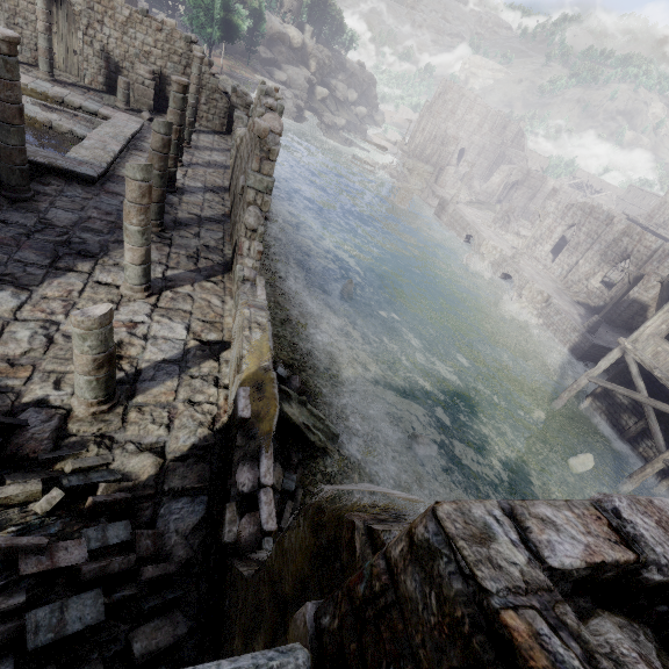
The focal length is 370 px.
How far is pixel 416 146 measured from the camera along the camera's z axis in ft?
228

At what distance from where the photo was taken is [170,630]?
192 inches

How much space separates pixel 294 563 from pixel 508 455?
48.8 ft

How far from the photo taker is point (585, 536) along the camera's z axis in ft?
4.33

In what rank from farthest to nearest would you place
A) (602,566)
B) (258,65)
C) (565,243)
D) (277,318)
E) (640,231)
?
1. (258,65)
2. (565,243)
3. (640,231)
4. (277,318)
5. (602,566)

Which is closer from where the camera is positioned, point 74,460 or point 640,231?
point 74,460

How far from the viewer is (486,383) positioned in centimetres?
1917

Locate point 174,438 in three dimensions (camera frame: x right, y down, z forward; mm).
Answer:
(-2987, 1945, 7040)

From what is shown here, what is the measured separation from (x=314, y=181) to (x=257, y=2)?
1993 inches

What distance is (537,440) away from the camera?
16.9 m

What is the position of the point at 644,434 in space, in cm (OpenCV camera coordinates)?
(1502, 487, 1766)

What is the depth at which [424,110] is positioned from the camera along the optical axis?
2862 inches

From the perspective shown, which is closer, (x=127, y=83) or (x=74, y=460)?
(x=74, y=460)

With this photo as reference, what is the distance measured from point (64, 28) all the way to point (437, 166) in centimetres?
4775

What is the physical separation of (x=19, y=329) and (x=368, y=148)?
64.1m

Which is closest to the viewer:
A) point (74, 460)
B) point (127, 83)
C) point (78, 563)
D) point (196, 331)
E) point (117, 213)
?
point (78, 563)

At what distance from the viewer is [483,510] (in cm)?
128

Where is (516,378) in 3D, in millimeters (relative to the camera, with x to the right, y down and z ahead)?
(10254, 2449, 20699)

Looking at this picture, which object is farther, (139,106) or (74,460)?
(139,106)

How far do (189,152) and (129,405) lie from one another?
55.2ft

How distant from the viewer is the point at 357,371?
15364 millimetres

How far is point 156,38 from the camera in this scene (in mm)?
21527

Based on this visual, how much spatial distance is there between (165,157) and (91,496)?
9452 mm
